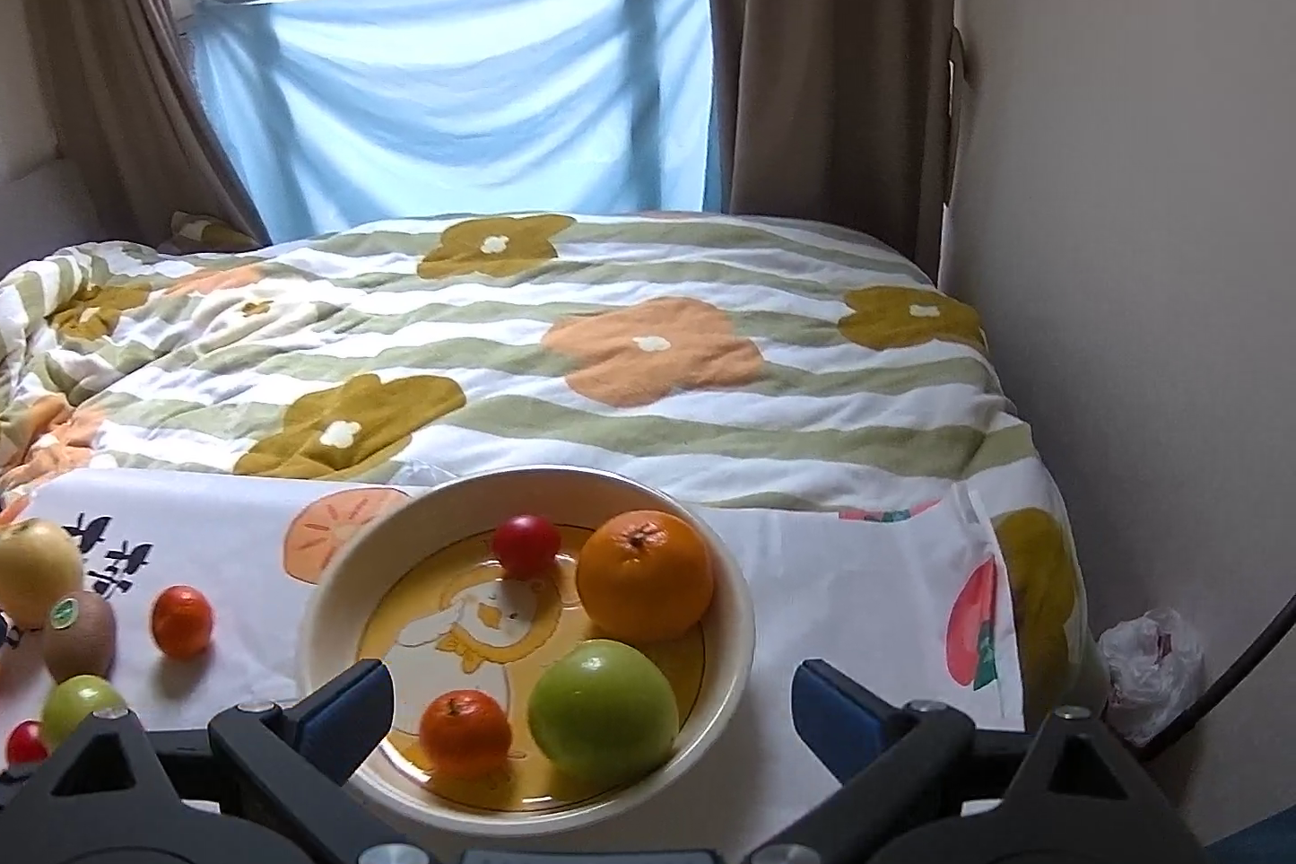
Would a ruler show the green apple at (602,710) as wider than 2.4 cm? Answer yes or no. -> Yes
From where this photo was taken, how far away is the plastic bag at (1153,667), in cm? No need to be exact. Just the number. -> 52
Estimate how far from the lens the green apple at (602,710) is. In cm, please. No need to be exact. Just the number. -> 23
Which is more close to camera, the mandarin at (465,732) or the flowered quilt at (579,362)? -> mandarin
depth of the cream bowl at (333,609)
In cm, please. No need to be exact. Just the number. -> 30
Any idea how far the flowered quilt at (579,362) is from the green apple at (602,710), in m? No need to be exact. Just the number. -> 0.66
